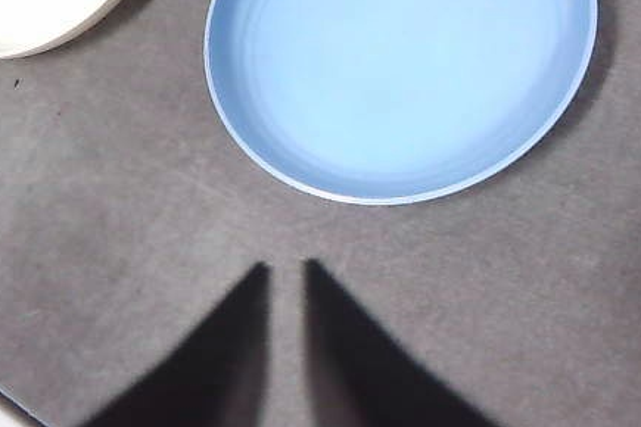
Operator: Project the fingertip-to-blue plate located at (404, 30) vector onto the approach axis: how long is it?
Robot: 248 millimetres
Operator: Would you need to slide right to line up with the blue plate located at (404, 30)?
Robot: yes
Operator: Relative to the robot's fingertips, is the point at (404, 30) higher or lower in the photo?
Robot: higher
